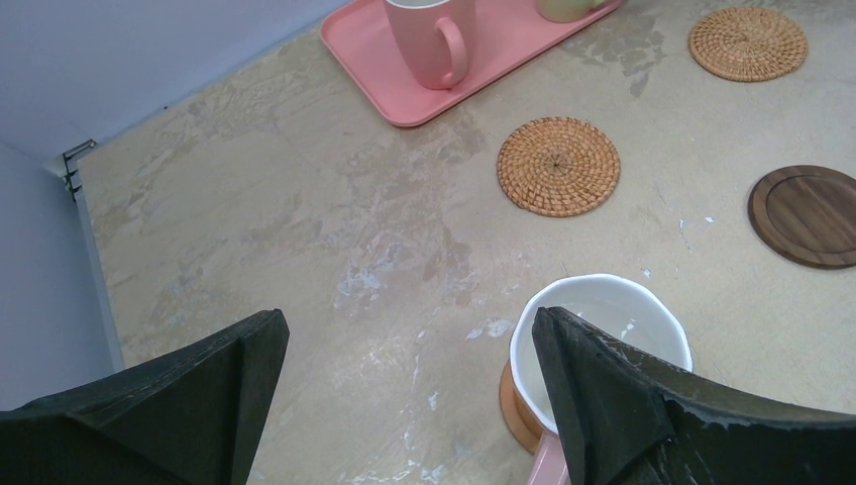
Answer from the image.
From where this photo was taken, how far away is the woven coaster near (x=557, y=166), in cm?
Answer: 38.8 cm.
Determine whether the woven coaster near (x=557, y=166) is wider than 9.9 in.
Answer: No.
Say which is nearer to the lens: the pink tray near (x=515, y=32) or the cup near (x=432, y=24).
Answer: The cup.
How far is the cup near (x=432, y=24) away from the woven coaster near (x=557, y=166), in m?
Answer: 0.164 m.
